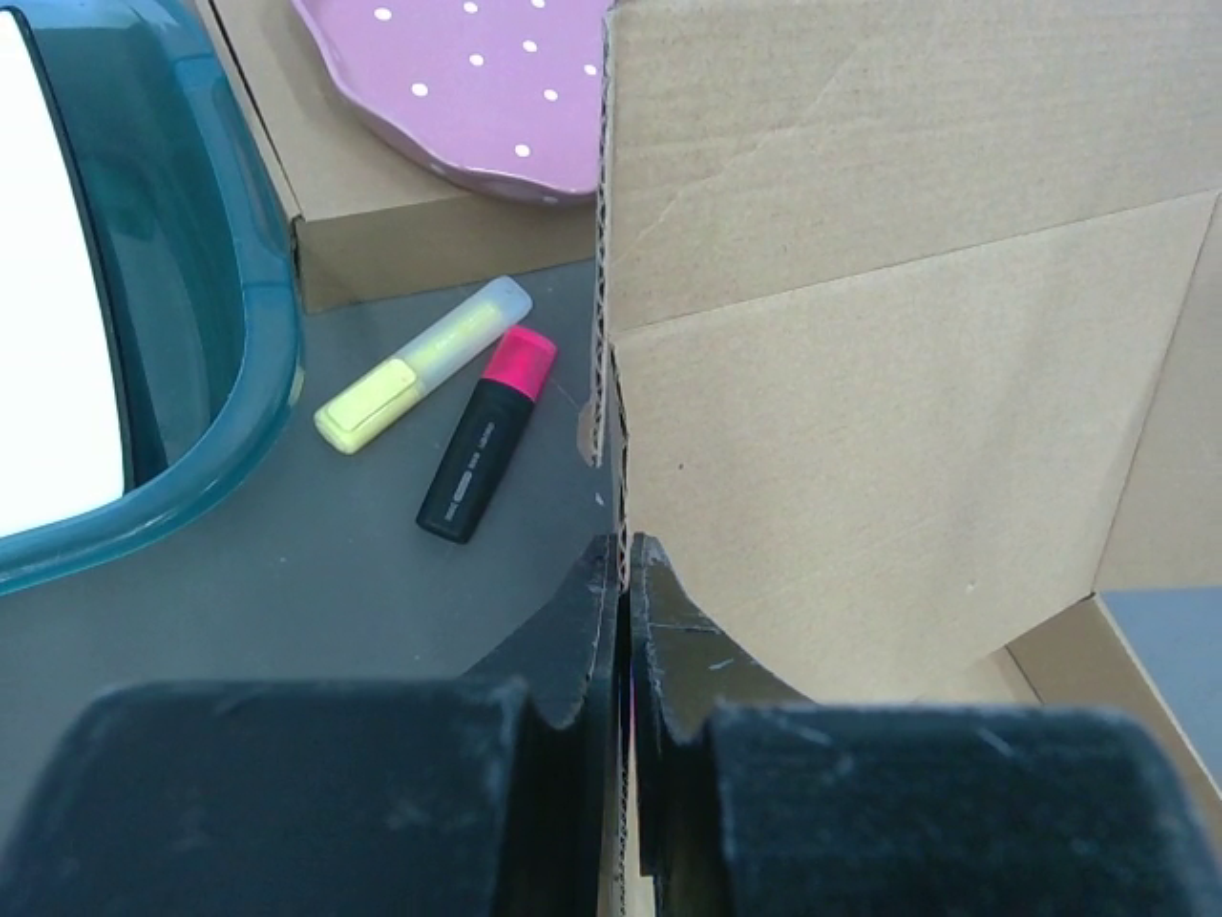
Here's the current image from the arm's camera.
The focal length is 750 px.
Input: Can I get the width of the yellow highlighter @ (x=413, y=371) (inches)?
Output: 0.9 inches
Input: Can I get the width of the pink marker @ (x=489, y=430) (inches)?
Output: 1.0 inches
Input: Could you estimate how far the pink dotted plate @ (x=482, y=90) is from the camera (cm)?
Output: 32.7 centimeters
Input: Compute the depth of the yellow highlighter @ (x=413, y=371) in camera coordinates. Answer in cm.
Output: 33.0 centimeters
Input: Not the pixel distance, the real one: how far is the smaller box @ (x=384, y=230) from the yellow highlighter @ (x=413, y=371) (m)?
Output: 0.061 meters
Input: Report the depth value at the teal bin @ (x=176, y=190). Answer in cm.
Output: 31.6 centimeters
